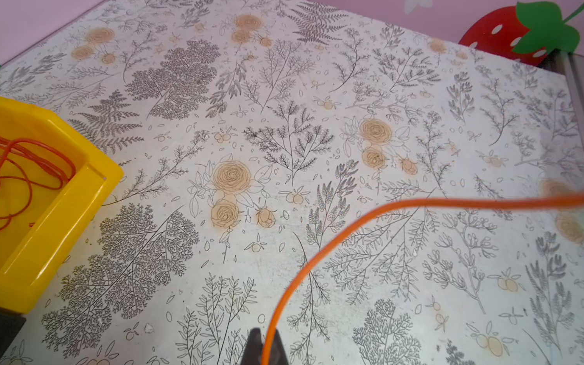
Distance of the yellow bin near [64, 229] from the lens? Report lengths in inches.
7.1
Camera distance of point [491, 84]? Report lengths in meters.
0.413
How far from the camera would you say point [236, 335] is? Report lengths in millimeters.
196
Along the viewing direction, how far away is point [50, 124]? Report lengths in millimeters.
181
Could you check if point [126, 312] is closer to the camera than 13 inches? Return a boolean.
true
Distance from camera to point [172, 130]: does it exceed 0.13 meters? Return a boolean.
true
